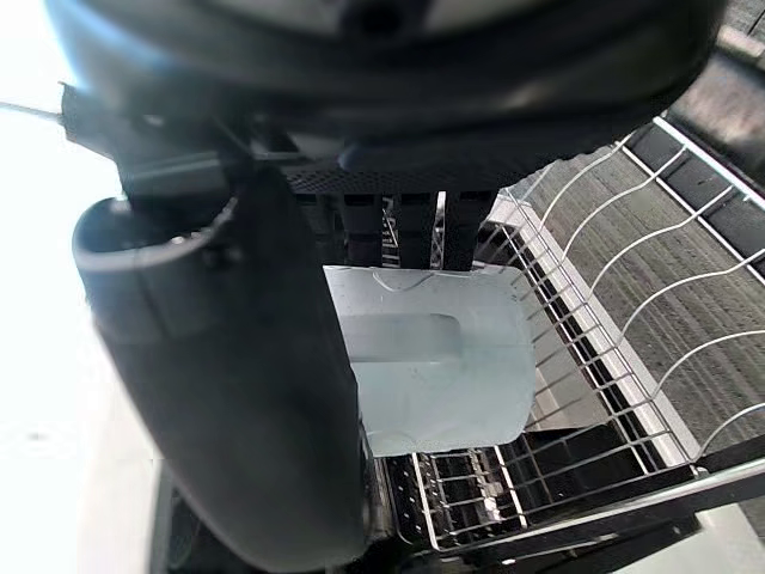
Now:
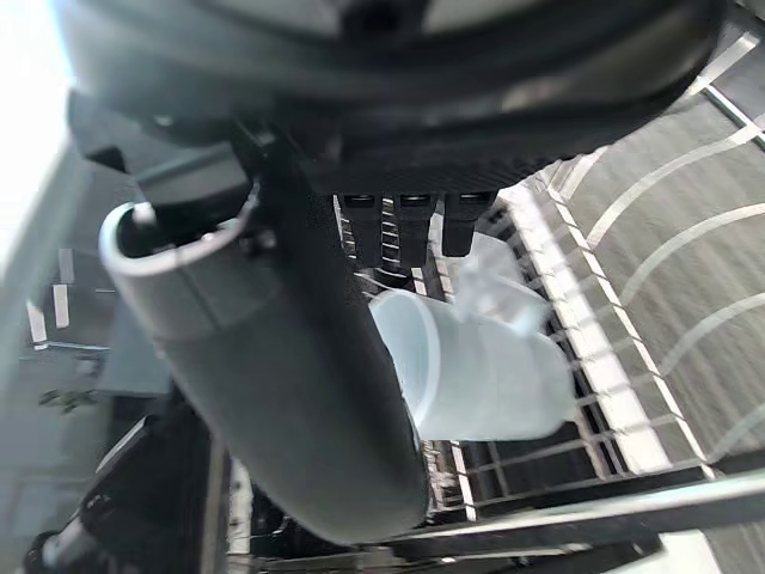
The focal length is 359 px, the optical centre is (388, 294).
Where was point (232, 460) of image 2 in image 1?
hidden
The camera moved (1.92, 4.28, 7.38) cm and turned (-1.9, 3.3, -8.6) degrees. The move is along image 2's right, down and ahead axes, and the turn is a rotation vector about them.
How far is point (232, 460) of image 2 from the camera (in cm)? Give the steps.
In image 1: hidden, so can't triangulate
Depth ≈ 23.5 cm
